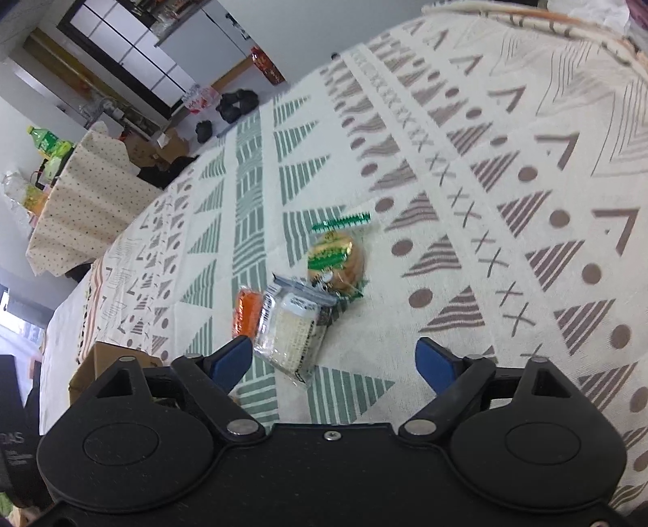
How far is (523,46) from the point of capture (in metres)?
0.213

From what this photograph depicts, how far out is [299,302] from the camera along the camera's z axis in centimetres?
21.2

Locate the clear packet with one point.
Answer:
[292, 328]

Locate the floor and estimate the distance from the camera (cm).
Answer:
(213,122), 183.7 cm

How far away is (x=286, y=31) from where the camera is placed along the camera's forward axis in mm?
1086

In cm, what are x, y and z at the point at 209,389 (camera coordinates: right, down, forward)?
(-3.2, 3.2, 7.0)

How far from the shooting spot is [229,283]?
1.064 ft

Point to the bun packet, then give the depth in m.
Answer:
[336,260], 0.234 m

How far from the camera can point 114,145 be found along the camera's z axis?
2.555 ft

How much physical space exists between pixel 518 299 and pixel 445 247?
68mm

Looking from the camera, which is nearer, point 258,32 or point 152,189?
point 152,189

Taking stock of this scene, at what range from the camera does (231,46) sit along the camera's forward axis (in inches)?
75.22

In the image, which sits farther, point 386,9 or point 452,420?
point 386,9

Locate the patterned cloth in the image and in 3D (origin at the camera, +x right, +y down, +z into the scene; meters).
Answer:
(506, 183), at (0.138, -0.065, 0.202)

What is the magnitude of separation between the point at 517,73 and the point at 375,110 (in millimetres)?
173

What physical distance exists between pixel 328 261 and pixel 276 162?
20.2 centimetres

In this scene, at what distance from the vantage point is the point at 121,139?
1.600 m

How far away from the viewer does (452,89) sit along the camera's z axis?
0.265 m

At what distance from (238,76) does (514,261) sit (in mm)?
2653

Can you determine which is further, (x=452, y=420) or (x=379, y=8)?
(x=379, y=8)

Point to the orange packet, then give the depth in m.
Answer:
[246, 312], 0.273 m

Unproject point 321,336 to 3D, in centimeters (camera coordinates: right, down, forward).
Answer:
(-0.7, 5.3, 22.4)
